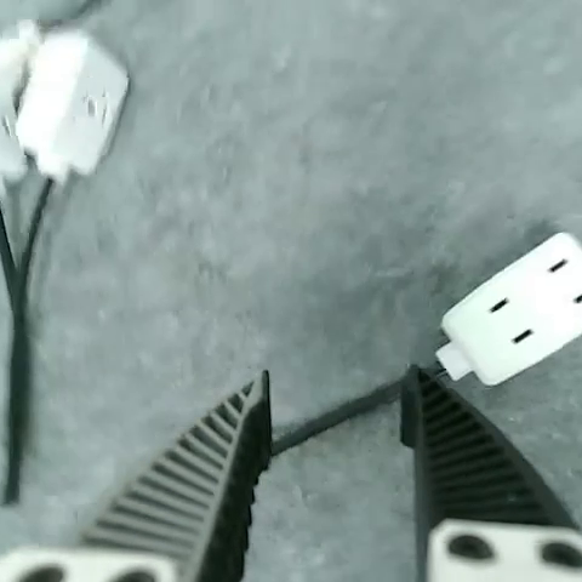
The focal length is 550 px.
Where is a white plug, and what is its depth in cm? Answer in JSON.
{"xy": [554, 294], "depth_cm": 17.6}
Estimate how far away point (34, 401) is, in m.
0.222
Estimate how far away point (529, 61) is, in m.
0.221
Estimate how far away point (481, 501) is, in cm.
8.7
